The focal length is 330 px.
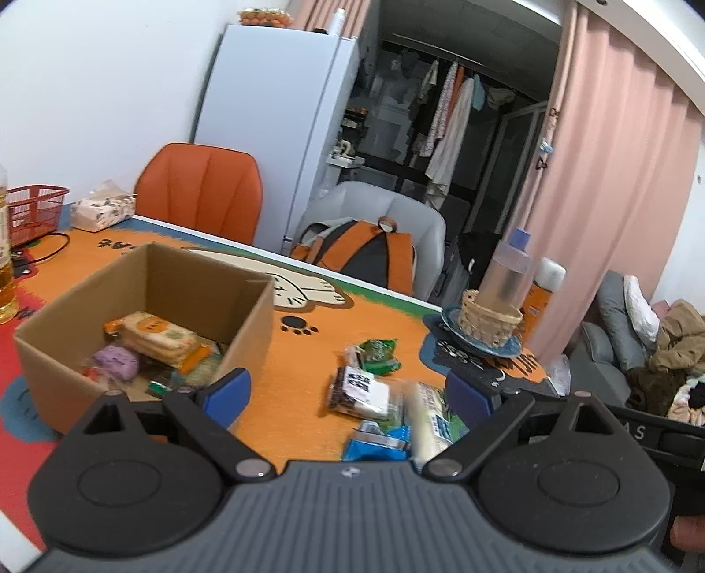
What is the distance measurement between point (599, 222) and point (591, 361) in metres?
0.83

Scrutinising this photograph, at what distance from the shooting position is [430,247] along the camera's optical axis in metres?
0.95

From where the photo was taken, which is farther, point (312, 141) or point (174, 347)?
point (312, 141)

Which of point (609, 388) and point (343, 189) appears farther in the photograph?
point (609, 388)

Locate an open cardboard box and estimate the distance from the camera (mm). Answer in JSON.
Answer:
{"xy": [146, 282], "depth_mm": 322}

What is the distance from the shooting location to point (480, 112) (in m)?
2.70

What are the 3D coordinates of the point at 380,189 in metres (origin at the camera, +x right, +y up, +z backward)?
(0.107, 0.356, -1.082)

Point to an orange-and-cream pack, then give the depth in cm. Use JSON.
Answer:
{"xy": [159, 337], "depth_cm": 25.4}

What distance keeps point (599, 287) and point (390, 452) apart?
7.114 ft

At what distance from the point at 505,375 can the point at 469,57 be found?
9.710 feet

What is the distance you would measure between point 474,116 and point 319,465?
3474mm

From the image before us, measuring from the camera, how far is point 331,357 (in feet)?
1.34

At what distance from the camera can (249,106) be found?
3.474ft

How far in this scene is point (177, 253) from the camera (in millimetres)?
311

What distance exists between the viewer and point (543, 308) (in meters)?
0.54

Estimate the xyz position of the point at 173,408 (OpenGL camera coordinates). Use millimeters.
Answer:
(-49, -32, -78)

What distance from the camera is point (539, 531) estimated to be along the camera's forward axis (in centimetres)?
3.7

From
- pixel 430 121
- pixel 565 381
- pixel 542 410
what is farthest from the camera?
pixel 430 121

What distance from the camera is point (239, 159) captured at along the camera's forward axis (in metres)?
1.09
